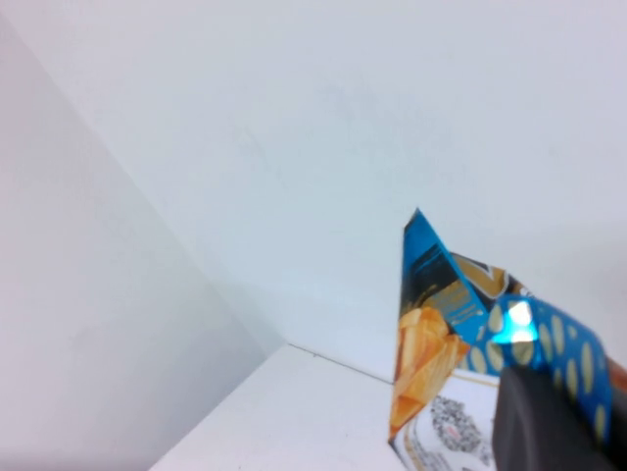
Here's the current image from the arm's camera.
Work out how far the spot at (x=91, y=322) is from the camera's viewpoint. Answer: 109.7 centimetres.
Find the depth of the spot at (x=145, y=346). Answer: 116.7 centimetres.
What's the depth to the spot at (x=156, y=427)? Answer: 119.5 centimetres.
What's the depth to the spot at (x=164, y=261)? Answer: 117.5 centimetres.
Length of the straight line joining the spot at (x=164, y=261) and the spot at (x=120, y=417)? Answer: 30.9 centimetres.
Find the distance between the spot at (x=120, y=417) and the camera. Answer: 114.7 centimetres.
